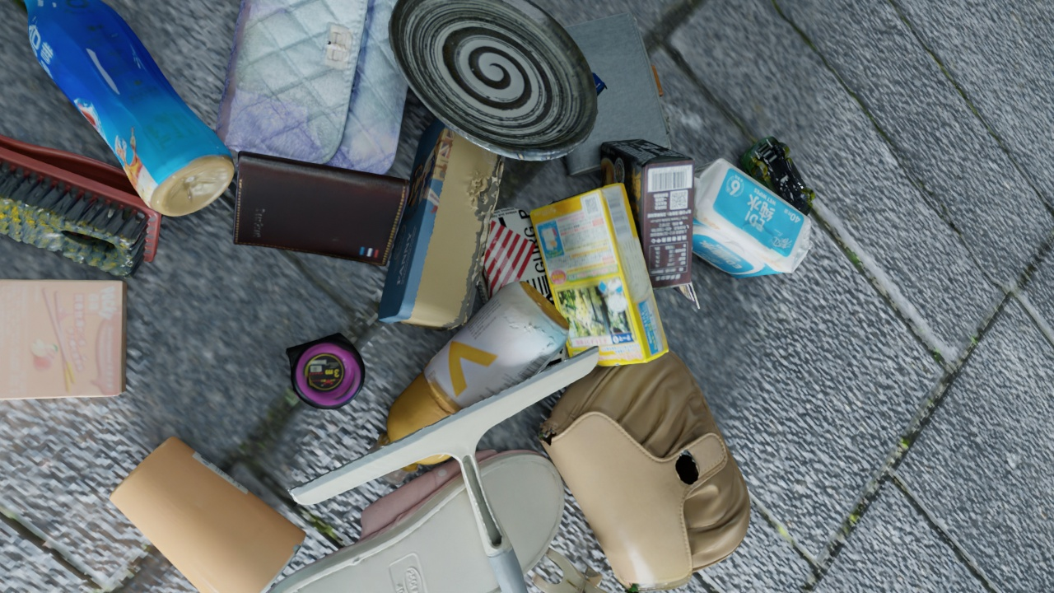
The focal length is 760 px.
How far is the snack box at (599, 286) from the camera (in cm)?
61.3
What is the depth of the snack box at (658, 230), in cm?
64.2
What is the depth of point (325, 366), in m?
0.576
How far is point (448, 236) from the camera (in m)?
0.576
